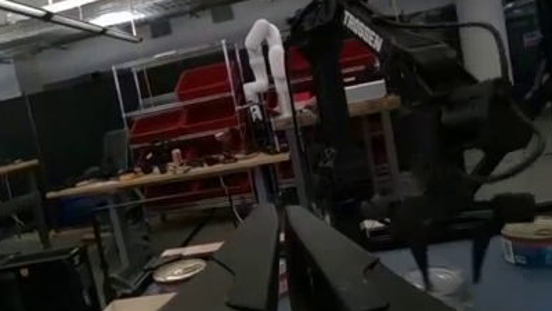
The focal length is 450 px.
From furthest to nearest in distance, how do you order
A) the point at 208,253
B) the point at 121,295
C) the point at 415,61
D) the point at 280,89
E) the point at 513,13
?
the point at 513,13 > the point at 280,89 > the point at 208,253 > the point at 121,295 > the point at 415,61

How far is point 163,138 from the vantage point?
346.6 centimetres

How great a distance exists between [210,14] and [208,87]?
1.636 metres

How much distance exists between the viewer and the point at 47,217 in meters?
3.519

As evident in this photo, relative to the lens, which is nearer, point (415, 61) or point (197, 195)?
point (415, 61)

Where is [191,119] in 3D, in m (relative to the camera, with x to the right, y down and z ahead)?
(-0.674, -0.286, 3.519)

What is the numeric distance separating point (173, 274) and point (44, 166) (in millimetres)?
3875

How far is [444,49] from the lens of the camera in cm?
53.2

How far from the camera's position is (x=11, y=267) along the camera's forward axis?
214.5 cm

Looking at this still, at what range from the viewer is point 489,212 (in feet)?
1.638

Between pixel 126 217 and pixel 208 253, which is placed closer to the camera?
pixel 208 253

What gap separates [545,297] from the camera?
1.707 feet

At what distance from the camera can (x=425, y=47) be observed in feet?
1.742

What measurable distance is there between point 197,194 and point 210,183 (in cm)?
14.3

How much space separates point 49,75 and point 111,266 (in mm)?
2516

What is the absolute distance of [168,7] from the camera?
474.5 cm

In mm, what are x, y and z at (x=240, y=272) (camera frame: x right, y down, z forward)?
(-6, 18, 70)

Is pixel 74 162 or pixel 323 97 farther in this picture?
pixel 74 162

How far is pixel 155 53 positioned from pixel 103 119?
1025 mm

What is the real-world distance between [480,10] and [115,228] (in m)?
4.042

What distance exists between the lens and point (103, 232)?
11.491ft

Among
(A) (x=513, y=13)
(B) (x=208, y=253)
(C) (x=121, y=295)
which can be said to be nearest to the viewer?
(C) (x=121, y=295)

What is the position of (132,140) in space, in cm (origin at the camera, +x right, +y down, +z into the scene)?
(-114.2, -12.1, 348.0)
